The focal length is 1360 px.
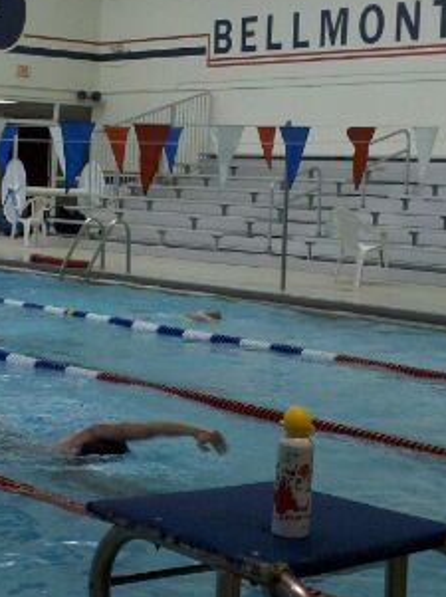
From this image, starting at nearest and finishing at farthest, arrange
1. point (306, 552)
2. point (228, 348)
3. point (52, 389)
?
point (306, 552)
point (52, 389)
point (228, 348)

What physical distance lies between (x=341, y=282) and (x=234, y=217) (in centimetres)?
452

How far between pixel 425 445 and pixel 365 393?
5.20 ft

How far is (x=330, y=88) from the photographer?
19.3 metres

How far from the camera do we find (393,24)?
18499 mm

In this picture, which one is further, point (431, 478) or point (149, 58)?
point (149, 58)

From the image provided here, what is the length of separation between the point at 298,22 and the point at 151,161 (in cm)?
660

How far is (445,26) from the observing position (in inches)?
704

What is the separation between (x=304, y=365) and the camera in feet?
30.2

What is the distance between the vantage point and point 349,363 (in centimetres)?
909

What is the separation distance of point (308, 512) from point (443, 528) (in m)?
0.33

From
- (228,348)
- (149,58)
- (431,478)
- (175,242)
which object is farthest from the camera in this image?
(149,58)

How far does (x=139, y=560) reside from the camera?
16.2ft

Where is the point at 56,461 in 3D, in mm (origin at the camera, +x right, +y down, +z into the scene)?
(-763, 745, 6220)

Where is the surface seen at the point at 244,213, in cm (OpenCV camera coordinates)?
(29, -115, 1838)

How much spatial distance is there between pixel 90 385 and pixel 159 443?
5.80 feet

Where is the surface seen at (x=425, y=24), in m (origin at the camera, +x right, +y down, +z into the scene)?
(2.65, -3.60, 18.14)

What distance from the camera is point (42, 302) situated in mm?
12183

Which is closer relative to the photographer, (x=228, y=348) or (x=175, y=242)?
(x=228, y=348)

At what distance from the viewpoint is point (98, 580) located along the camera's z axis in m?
2.99

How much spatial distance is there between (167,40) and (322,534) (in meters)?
19.7

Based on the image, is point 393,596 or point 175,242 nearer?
point 393,596

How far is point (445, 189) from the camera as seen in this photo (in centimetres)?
1700
